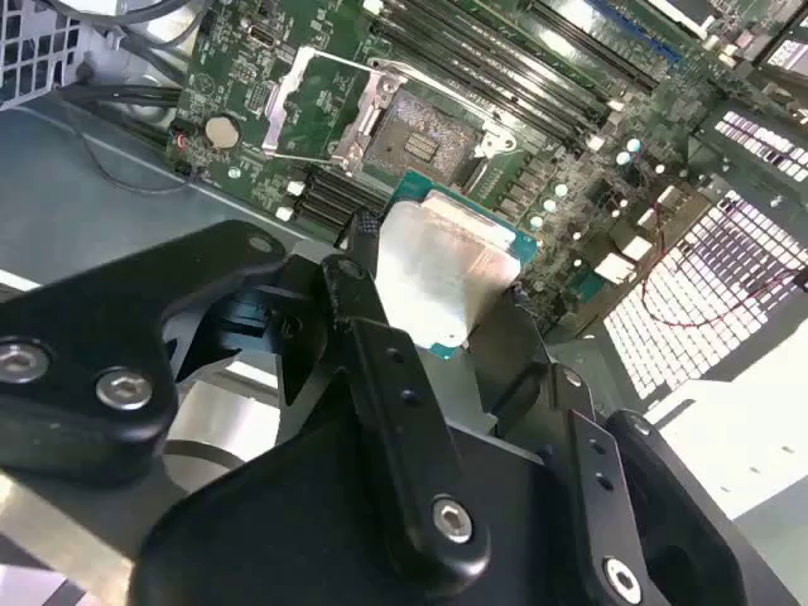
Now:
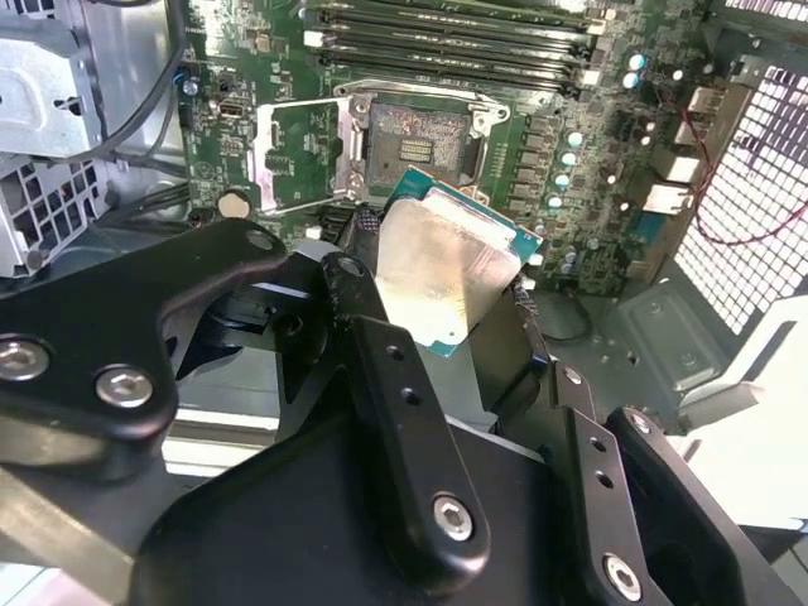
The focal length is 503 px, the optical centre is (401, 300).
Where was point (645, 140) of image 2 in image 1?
[615, 213]
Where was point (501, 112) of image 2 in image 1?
[508, 143]
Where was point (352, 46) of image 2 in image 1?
[402, 26]
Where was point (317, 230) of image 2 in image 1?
[300, 186]
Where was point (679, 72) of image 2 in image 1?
[662, 167]
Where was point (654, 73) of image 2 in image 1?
[641, 160]
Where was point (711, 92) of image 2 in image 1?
[678, 193]
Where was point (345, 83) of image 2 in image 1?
[380, 58]
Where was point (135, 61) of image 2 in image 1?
out of view
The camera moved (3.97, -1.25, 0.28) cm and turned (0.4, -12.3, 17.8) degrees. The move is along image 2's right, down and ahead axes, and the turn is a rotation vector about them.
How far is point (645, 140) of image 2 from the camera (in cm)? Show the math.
In image 1: (615, 213)
Lens distortion: small
With the camera's turn undone = (615, 213) rotated by (-0.4, 12.3, -17.8) degrees = (712, 120)
Disparity in x = 712 - 645 = 67 px
Pixels from centre = 712 - 401 = 311 px
Depth = (focal length * move right - pixels from centre * move ahead) / disparity = (503 * 3.97 - 311 * 0.28) / 67 = (1996.91 - 87.08) / 67 = 1909.83 / 67 = 28.5 cm
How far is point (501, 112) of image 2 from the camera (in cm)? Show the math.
In image 1: (508, 143)
Lens distortion: small
With the camera's turn undone = (508, 143) rotated by (-0.4, 12.3, -17.8) degrees = (568, 94)
Disparity in x = 568 - 501 = 67 px
Pixels from centre = 568 - 401 = 167 px
Depth = (focal length * move right - pixels from centre * move ahead) / disparity = (503 * 3.97 - 167 * 0.28) / 67 = (1996.91 - 46.76) / 67 = 1950.15 / 67 = 29.1 cm
